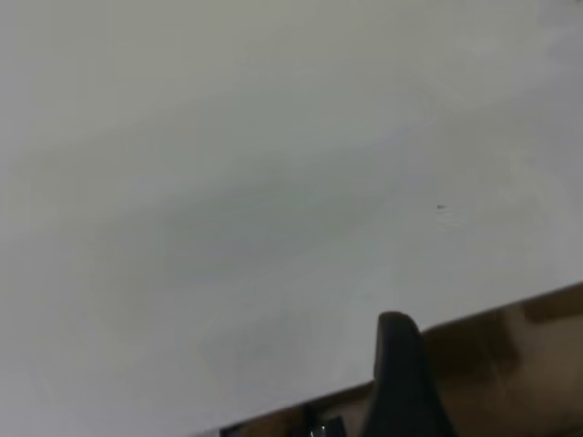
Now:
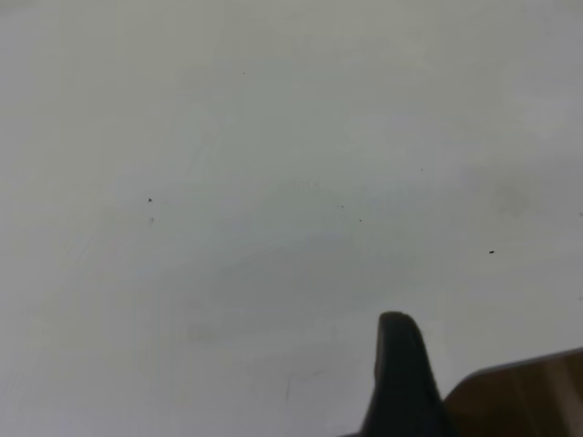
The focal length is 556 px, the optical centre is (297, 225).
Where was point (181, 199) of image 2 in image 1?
[112, 171]
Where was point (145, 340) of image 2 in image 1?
[86, 325]
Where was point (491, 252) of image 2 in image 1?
[437, 207]
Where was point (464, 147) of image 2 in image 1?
[407, 97]
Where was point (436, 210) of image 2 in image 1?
[382, 167]
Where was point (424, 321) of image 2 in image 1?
[373, 283]
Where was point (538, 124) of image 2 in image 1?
[481, 68]
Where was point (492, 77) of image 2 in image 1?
[433, 19]
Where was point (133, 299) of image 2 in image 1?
[69, 283]
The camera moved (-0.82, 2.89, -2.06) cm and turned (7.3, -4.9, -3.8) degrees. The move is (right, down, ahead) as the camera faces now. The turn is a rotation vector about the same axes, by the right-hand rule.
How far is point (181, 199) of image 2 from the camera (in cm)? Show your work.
Same point in image 1: (112, 171)
Lens distortion: small
Corrected for the turn = (112, 171) rotated by (-7.3, 4.9, 3.8) degrees = (166, 232)
Disparity in y = 232 - 199 = 33 px
Pixels from centre = 232 - 225 = 7 px
Depth = (focal length * move down - pixels from centre * move ahead) / disparity = (556 * 2.89 - 7 * (-2.06)) / 33 = (1606.84 - (-14.42)) / 33 = 1621.26 / 33 = 49.1 cm
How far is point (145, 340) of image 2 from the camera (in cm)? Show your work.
Same point in image 1: (86, 325)
Lens distortion: small
Corrected for the turn = (86, 325) rotated by (-7.3, 4.9, 3.8) degrees = (125, 383)
Disparity in y = 383 - 340 = 43 px
Pixels from centre = 383 - 225 = 158 px
Depth = (focal length * move down - pixels from centre * move ahead) / disparity = (556 * 2.89 - 158 * (-2.06)) / 43 = (1606.84 - (-325.48)) / 43 = 1932.32 / 43 = 44.9 cm
